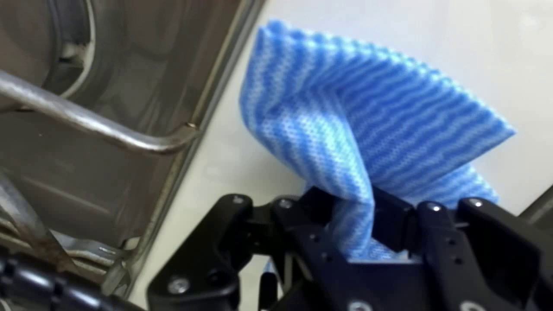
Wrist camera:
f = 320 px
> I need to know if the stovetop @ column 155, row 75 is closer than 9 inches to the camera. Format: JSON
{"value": true}
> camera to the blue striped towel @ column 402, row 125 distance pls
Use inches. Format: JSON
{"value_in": 5.2}
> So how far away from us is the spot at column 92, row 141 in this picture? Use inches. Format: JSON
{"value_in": 7.0}
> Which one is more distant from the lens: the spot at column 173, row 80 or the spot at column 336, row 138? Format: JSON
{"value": "spot at column 173, row 80"}
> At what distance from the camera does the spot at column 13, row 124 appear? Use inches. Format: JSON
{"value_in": 7.0}
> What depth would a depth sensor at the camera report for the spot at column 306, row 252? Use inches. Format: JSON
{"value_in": 3.7}
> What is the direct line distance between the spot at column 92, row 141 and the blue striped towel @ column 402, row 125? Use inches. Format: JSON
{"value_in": 6.4}
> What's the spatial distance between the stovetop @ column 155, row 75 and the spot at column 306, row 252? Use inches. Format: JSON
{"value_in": 4.4}
